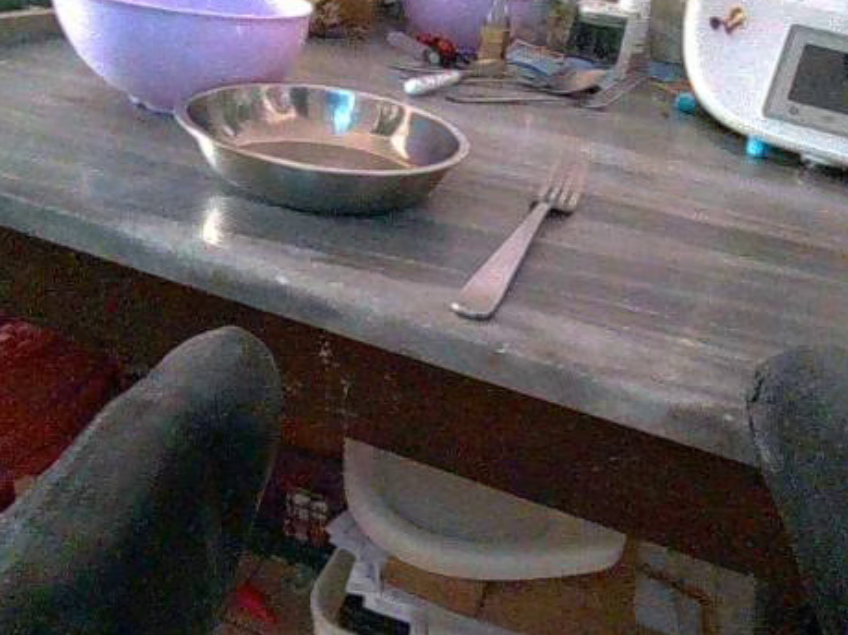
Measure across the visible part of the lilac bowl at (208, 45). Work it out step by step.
Actual size ≈ 12.5 cm
Edge pixels: (61, 24), (295, 58)
Size in pixels = √((295 − 61)² + (58 − 24)²) = 236 px
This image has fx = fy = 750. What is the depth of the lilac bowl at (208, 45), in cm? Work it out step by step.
Distance = focal length × actual size / size in pixels = 750 × 12.5 / 236 = 39.7 cm
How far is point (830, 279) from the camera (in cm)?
38.5
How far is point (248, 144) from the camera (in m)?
0.39
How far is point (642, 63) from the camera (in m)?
0.80
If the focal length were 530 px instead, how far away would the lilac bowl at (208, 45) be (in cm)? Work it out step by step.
Distance = focal length × actual size / size in pixels = 530 × 12.5 / 236 = 28.1 cm
